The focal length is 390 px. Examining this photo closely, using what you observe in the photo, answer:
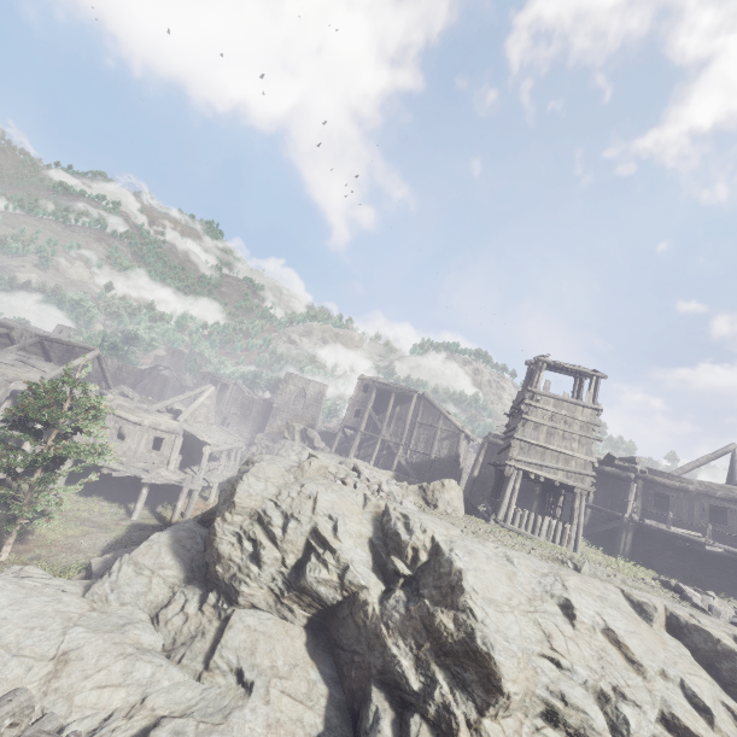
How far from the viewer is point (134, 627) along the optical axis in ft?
34.6

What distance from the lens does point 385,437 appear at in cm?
3831

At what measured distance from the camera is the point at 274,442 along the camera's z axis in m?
38.0

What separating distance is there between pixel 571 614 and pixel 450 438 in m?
28.2

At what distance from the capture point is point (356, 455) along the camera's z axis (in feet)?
135

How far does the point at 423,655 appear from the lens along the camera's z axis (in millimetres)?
8876

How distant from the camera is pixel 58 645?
30.8 feet

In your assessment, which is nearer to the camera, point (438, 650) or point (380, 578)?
point (438, 650)

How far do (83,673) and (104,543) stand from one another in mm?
11265

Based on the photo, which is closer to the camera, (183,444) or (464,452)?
(183,444)

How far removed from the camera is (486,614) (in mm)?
8860

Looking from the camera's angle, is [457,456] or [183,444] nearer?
[183,444]

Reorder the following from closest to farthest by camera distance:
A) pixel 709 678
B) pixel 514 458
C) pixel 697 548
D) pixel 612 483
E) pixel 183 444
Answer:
pixel 709 678 < pixel 514 458 < pixel 697 548 < pixel 612 483 < pixel 183 444

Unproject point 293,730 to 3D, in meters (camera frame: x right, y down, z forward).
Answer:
(-1.72, 8.36, 8.76)

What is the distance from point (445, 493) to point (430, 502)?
0.77m

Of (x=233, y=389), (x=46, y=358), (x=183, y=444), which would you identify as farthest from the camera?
(x=233, y=389)

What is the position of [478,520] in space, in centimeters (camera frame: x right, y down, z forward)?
(476, 666, 1669)

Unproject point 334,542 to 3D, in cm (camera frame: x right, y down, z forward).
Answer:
(-100, 517, 1131)

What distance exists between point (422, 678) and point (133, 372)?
5222 centimetres

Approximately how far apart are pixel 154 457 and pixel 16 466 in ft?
36.8

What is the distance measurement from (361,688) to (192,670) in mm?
4334

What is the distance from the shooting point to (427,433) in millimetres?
39064

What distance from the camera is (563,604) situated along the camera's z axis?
1015cm
